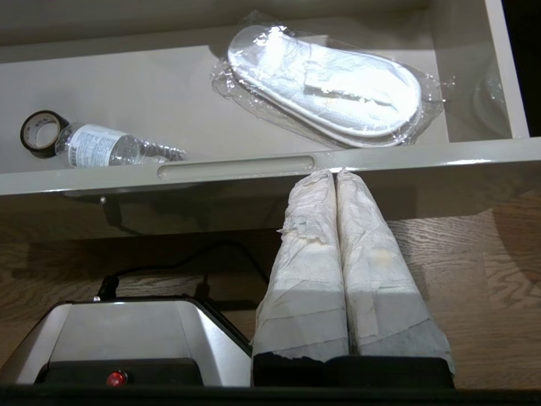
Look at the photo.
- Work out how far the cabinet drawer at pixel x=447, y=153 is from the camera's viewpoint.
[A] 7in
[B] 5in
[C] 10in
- [C]
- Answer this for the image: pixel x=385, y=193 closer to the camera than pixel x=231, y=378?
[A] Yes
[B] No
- [A]
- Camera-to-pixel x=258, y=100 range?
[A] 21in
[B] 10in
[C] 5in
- [A]
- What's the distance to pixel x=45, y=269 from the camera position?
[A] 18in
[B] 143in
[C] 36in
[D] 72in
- [C]
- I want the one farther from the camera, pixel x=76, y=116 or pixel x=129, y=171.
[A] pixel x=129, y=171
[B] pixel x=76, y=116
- [B]
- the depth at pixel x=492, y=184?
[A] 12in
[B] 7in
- [A]
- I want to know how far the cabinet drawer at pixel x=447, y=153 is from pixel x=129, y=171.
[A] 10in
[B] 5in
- [A]
